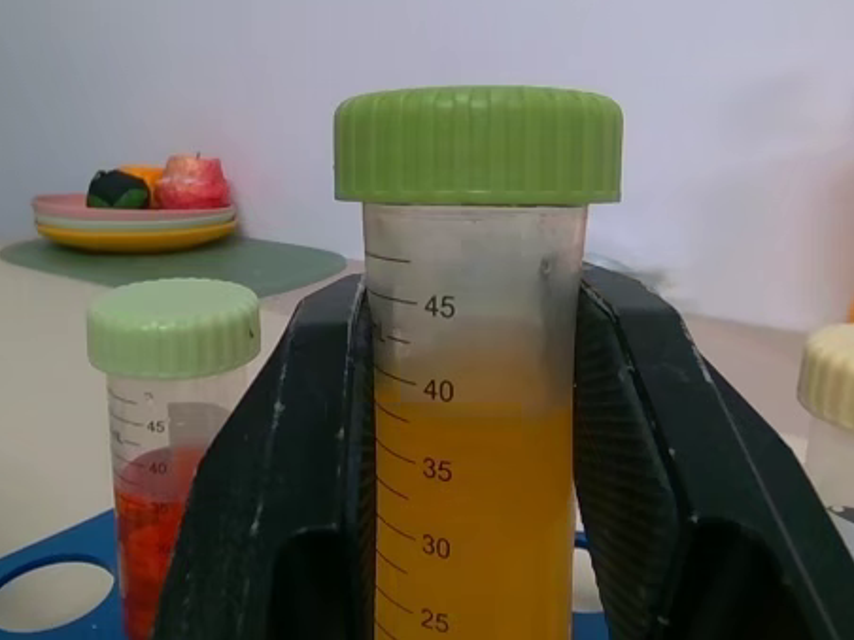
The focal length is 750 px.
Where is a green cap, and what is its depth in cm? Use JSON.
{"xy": [427, 146], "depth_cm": 7.9}
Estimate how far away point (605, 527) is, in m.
0.076
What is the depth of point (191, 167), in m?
0.766
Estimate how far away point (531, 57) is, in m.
0.604
